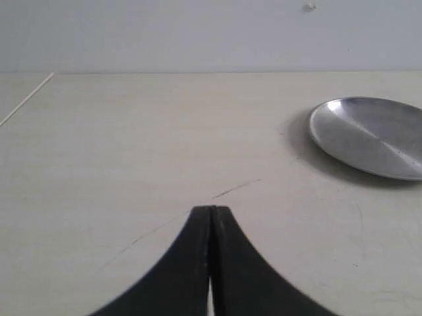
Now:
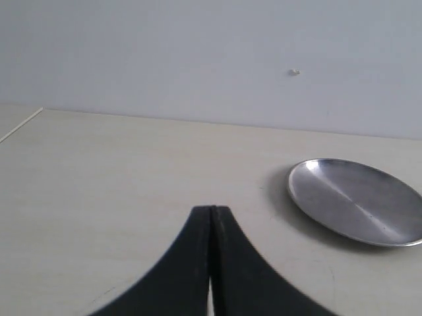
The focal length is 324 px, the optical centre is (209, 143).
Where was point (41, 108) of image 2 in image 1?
[53, 74]
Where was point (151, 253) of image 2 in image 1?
[174, 203]
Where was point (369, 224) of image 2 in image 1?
[397, 159]
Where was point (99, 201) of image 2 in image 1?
[118, 158]
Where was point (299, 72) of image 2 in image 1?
[315, 7]
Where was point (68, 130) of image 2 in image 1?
[82, 92]
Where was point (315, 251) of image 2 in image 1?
[340, 190]
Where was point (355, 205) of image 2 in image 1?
[382, 142]
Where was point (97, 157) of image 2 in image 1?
[112, 116]
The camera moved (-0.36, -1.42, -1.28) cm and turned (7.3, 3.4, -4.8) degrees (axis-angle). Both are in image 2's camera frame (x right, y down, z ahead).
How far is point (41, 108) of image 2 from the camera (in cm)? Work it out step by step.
Same point in image 1: (53, 74)
Lens distortion: small
Without the rotation = (53, 74) rotated by (-7.3, -3.4, 4.8) degrees = (37, 101)
Disparity in y = 101 - 108 = -7 px, too small to triangulate
Depth by eye ~ 69.4 cm
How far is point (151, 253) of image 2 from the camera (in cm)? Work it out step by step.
Same point in image 1: (174, 203)
Lens distortion: small
Without the rotation = (174, 203) rotated by (-7.3, -3.4, 4.8) degrees = (146, 244)
Disparity in y = 244 - 253 = -9 px, too small to triangulate
Depth by eye ~ 36.8 cm
